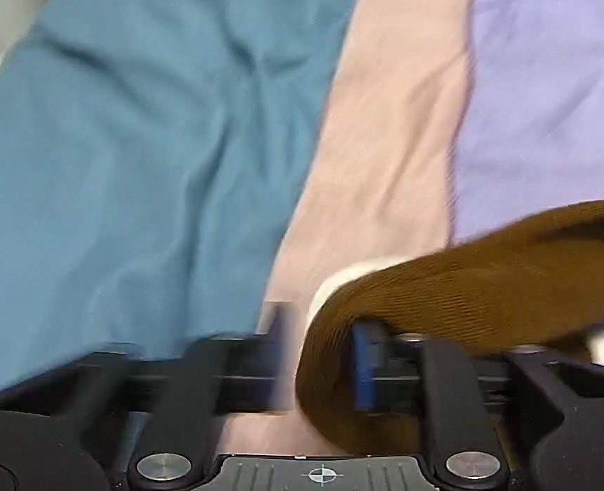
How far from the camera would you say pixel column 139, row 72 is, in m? 0.347 m
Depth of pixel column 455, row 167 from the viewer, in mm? 293 mm
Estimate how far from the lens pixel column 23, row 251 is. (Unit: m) 0.296 m
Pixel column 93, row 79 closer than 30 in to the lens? Yes
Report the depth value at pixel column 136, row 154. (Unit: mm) 314 mm
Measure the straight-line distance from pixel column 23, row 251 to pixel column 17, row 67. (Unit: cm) 23.2 cm
